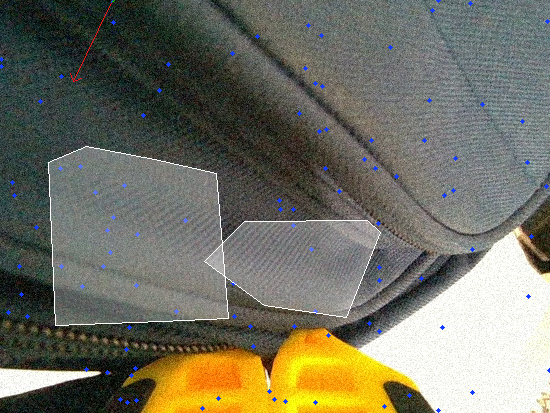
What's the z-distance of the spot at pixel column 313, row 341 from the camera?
80 millimetres.
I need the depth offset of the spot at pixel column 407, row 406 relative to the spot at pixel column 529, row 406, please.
-520 millimetres.
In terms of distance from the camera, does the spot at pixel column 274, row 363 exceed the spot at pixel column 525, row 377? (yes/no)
No.
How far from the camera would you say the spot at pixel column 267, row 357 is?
73 millimetres.
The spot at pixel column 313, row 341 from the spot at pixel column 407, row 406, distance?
26 millimetres.
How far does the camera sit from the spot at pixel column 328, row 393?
60 millimetres.
